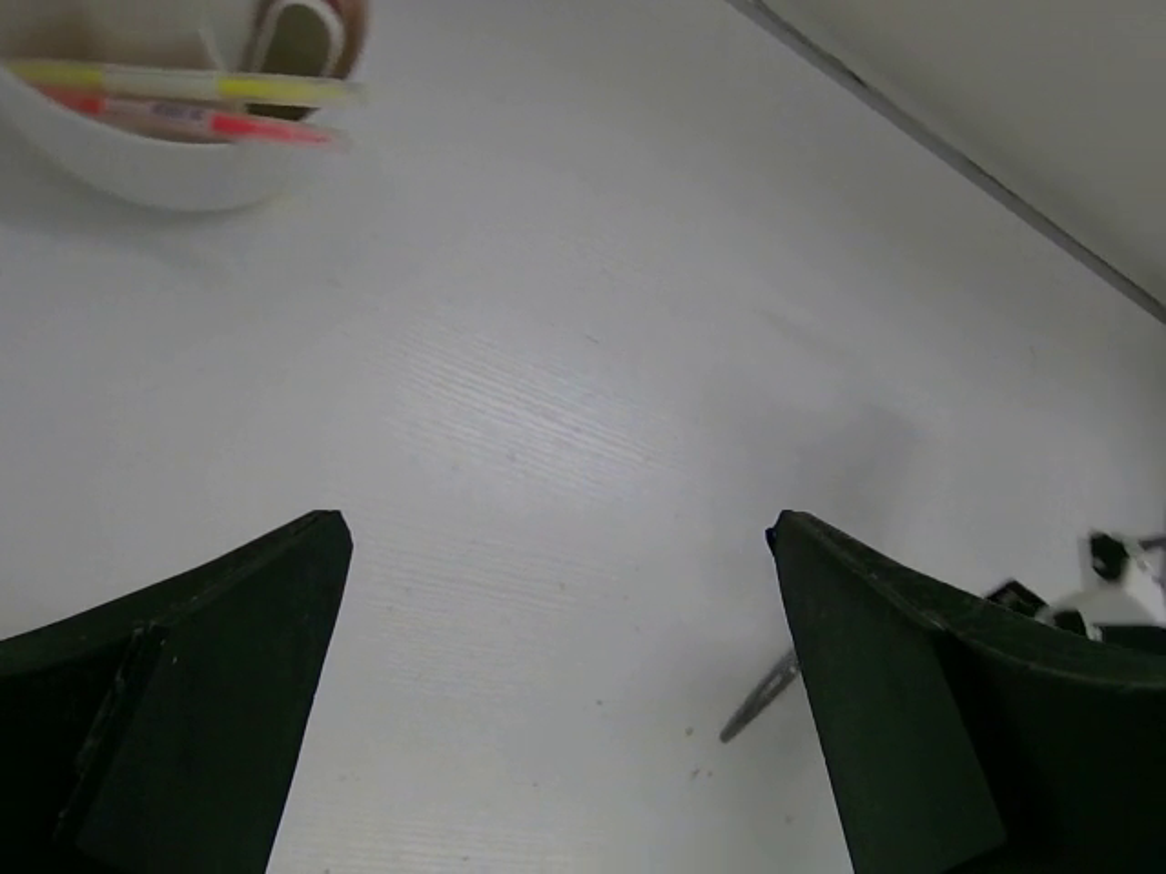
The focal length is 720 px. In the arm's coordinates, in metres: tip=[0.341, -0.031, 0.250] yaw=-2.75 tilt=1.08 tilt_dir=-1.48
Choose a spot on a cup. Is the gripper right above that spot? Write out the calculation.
Cup: pixel (110, 161)
Going straight down, the gripper lands at: (347, 528)
Gap right in the image ≈ -0.104 m
Gap up in the image ≈ 0.139 m
Image right, in the arm's axes = (cos(yaw), sin(yaw)) = (cos(-2.75), sin(-2.75)) = (-0.924, -0.382)
Image up, in the arm's axes = (-sin(yaw), cos(yaw)) = (0.382, -0.924)
Move = gap right * image right + gap up * image up = -0.104 * (-0.924, -0.382) + 0.139 * (0.382, -0.924) = (0.149, -0.089) m
Target = tip + move = (0.341, -0.031) + (0.149, -0.089) = (0.490, -0.120) m
Distance to move = sqrt(0.149^2 + (-0.089)^2) = 0.174 m
Lined up (within 0.02 m)? 0.174 >= 0.02, so no
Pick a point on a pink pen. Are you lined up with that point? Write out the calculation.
Pink pen: pixel (228, 126)
Going straight down, the gripper lands at: (347, 528)
Gap right in the image ≈ -0.065 m
Gap up in the image ≈ 0.147 m
Image right, in the arm's axes = (cos(yaw), sin(yaw)) = (cos(-2.75), sin(-2.75)) = (-0.924, -0.382)
Image up, in the arm's axes = (-sin(yaw), cos(yaw)) = (0.382, -0.924)
Move = gap right * image right + gap up * image up = -0.065 * (-0.924, -0.382) + 0.147 * (0.382, -0.924) = (0.116, -0.111) m
Target = tip + move = (0.341, -0.031) + (0.116, -0.111) = (0.457, -0.142) m
Distance to move = sqrt(0.116^2 + (-0.111)^2) = 0.161 m
Lined up (within 0.02 m)? 0.161 >= 0.02, so no
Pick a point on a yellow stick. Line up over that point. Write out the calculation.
Yellow stick: pixel (183, 82)
Going straight down, the gripper lands at: (347, 528)
Gap right in the image ≈ -0.081 m
Gap up in the image ≈ 0.162 m
Image right, in the arm's axes = (cos(yaw), sin(yaw)) = (cos(-2.75), sin(-2.75)) = (-0.924, -0.382)
Image up, in the arm's axes = (-sin(yaw), cos(yaw)) = (0.382, -0.924)
Move = gap right * image right + gap up * image up = -0.081 * (-0.924, -0.382) + 0.162 * (0.382, -0.924) = (0.137, -0.119) m
Target = tip + move = (0.341, -0.031) + (0.137, -0.119) = (0.478, -0.150) m
Distance to move = sqrt(0.137^2 + (-0.119)^2) = 0.181 m
Lined up already (within 0.02 m)? 0.181 >= 0.02, so no
